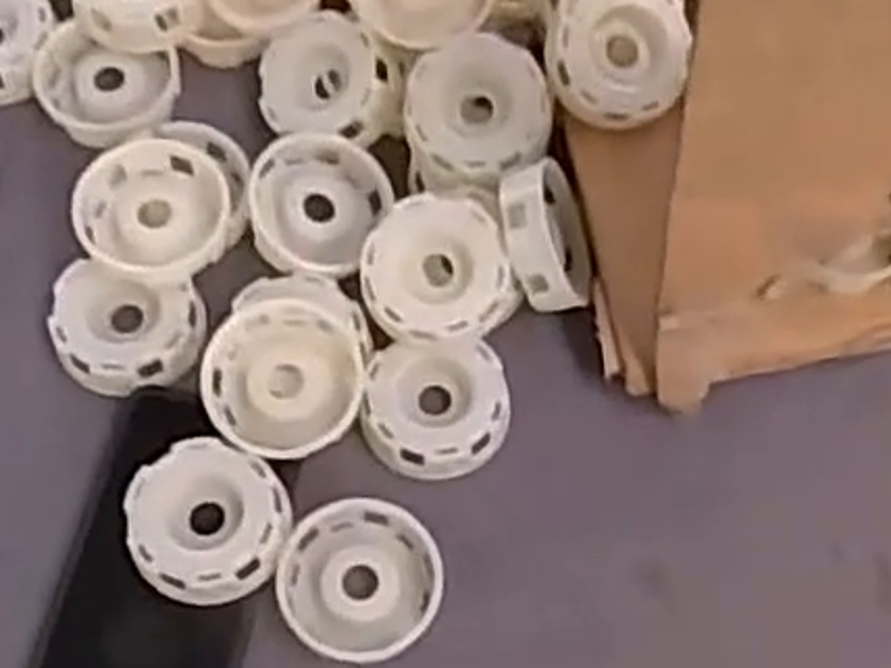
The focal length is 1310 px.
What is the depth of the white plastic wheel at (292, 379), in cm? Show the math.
Opposite edges: (199, 377), (366, 377)
Actual size ≈ 6.7 cm
Size in pixels = 366 − 199 = 167 px
Depth = focal length × actual size ÷ size in pixels = 1310 × 6.7 ÷ 167 = 52.6 cm
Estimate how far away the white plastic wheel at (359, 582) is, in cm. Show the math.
Opposite edges: (274, 582), (444, 582)
Actual size ≈ 6.6 cm
Size in pixels = 444 − 274 = 170 px
Depth = focal length × actual size ÷ size in pixels = 1310 × 6.6 ÷ 170 = 50.9 cm
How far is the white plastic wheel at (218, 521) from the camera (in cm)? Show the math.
Opposite edges: (207, 436), (207, 607)
Actual size ≈ 6.6 cm
Size in pixels = 607 − 436 = 171 px
Depth = focal length × actual size ÷ size in pixels = 1310 × 6.6 ÷ 171 = 50.6 cm
